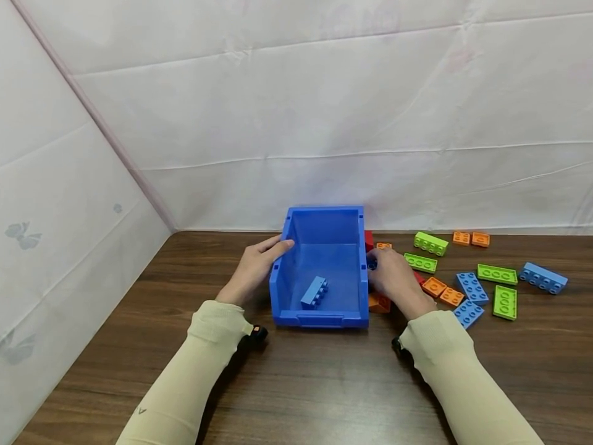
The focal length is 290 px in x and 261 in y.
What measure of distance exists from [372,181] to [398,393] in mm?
401

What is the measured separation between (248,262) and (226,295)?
0.067m

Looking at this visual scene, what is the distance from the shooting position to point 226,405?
0.428m

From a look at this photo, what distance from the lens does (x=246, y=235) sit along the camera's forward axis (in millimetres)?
692

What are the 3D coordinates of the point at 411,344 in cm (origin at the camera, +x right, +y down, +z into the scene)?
(15.7, 18.3, 38.4)

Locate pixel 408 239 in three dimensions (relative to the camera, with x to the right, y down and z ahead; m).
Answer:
(0.253, 0.043, 0.638)

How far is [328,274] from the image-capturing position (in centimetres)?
58.0

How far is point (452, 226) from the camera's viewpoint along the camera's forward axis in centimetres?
62.1

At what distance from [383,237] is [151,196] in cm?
53.2

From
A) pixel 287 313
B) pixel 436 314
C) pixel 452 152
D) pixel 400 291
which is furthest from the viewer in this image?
pixel 452 152

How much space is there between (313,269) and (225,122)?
0.352 metres

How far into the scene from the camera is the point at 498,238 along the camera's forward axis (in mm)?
594

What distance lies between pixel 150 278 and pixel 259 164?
1.173 ft

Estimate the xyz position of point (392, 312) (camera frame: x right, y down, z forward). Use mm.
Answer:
(168, 174, 497)

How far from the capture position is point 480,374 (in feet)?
1.087

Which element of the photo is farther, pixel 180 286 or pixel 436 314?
pixel 180 286

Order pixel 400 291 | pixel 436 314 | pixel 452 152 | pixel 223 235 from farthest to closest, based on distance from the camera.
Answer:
pixel 223 235 > pixel 452 152 > pixel 400 291 > pixel 436 314

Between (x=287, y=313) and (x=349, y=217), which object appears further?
(x=349, y=217)

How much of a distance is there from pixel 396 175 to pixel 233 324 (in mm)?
413

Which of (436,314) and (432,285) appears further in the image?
(432,285)

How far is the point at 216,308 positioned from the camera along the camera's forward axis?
1.394ft

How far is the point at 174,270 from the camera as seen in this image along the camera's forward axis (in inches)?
25.83

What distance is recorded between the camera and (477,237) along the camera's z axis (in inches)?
23.40
